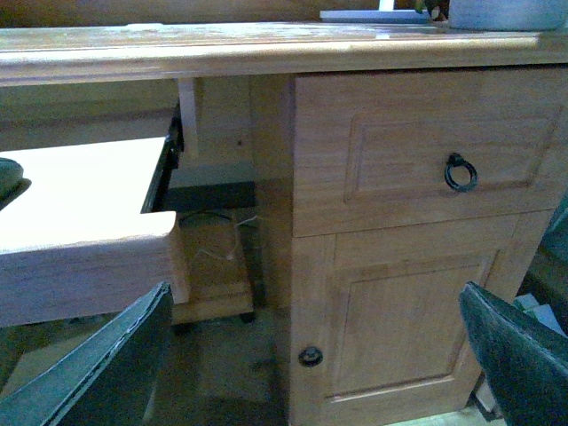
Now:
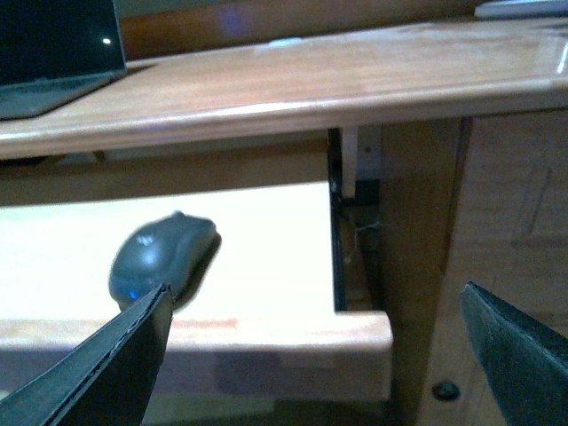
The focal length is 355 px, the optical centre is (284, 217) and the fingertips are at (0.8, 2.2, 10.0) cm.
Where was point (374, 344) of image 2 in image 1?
[157, 235]
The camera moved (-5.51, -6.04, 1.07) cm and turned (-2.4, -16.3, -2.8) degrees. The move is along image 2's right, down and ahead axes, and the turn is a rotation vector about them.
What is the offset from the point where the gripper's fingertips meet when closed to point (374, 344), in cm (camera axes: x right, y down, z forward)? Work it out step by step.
Same point in image 1: (157, 235)
Lens distortion: small
Corrected for the turn = (157, 235) rotated by (2.4, 16.3, 2.8) degrees = (263, 216)
Disparity in y = 216 - 344 = -128 px
Pixels from centre = 216 - 217 = -1 px
Depth = (focal length * move down - pixels from centre * move ahead) / disparity = (355 * (-6.04) - (-1) * 1.07) / (-128) = (-2144.2 - (-1.07)) / (-128) = -2143.13 / (-128) = 16.7 cm
Right of the camera = (x - centre x) * depth / focal length = (374 - 284) * 16.7 / 355 = 4.2 cm
Down from the camera = (y - centre y) * depth / focal length = (344 - 217) * 16.7 / 355 = 6.0 cm
Offset = (right, down, depth) - fingertips = (4.2, 6.0, 16.7) - (0.8, 2.2, 10.0) = (3.4, 3.8, 6.7) cm
Would closing now pinch that exact spot? no
